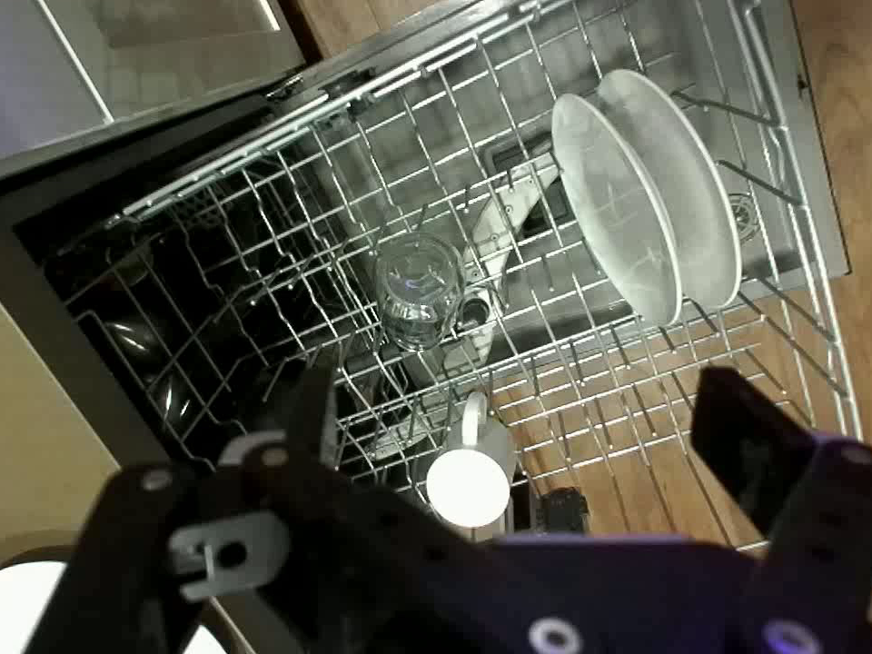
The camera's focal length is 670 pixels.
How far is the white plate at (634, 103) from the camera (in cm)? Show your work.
Physical size ≈ 17.9 cm
Edge pixels: (625, 70), (732, 300)
Size in the image = √((732 - 625)² + (300 - 70)²) = 254 px
Depth = focal length · physical size / size in the image = 670 · 17.9 / 254 = 47.2 cm
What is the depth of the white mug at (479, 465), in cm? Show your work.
Physical size ≈ 6.9 cm
Edge pixels: (446, 446), (509, 482)
Size in the image = √((509 - 446)² + (482 - 446)²) = 73 px
Depth = focal length · physical size / size in the image = 670 · 6.9 / 73 = 63.3 cm
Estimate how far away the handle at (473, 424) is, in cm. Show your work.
Physical size ≈ 5.5 cm
Edge pixels: (472, 446), (476, 391)
Size in the image = √((476 - 472)² + (446 - 391)²) = 55 px
Depth = focal length · physical size / size in the image = 670 · 5.5 / 55 = 67.0 cm
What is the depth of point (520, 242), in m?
0.66
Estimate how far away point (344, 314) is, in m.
0.70
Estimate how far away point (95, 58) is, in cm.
54.3
